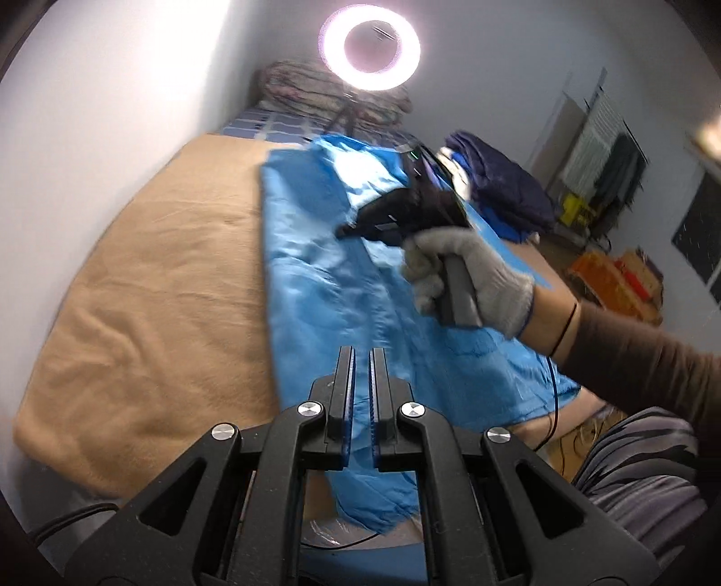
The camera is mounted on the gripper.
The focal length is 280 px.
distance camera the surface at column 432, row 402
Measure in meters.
0.248m
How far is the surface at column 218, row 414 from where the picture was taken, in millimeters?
178mm
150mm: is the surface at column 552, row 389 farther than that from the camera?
yes
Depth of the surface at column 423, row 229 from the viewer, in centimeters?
31.2cm
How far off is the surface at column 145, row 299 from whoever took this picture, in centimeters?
21.7cm
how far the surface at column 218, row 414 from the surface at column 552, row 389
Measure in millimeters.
408mm
